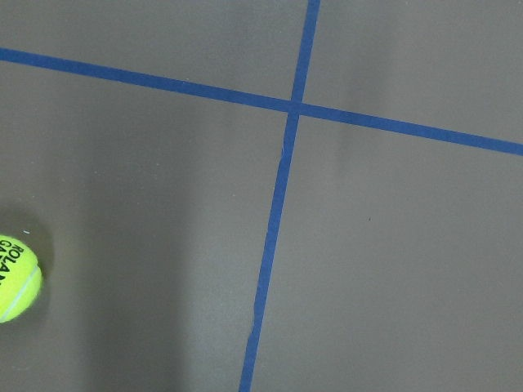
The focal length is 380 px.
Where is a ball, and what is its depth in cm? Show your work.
Position in the image: (20, 273)
Edges: (21, 241), (21, 313)
Span in the image = 313 - 241 = 72 px
Real span ≈ 5.5 cm
Depth = focal length × real span / span in the image = 380 × 5.5 / 72 = 29.0 cm
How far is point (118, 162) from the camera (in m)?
0.322
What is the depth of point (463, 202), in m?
0.342
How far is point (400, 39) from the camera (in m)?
0.326
